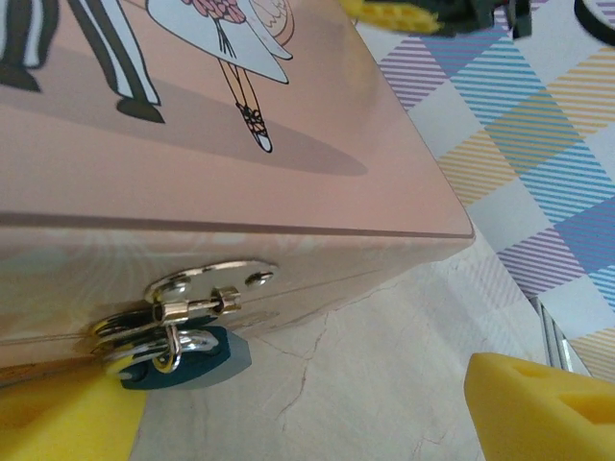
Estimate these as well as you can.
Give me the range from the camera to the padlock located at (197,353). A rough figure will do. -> 8 centimetres
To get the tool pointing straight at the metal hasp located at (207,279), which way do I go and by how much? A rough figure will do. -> left by 2 centimetres, up by 4 centimetres
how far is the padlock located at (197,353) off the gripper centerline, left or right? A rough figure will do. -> left by 2 centimetres
